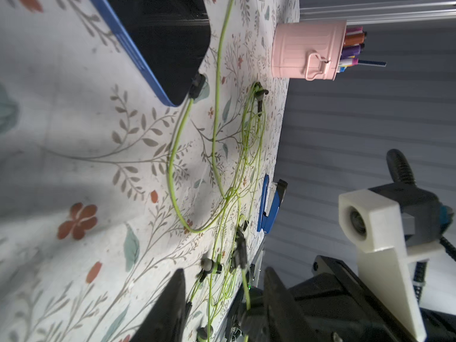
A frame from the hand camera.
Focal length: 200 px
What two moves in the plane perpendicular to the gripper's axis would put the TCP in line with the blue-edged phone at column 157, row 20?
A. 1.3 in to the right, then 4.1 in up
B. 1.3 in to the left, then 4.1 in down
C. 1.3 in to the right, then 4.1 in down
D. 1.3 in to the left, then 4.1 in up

D

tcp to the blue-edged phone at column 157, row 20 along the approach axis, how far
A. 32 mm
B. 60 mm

B

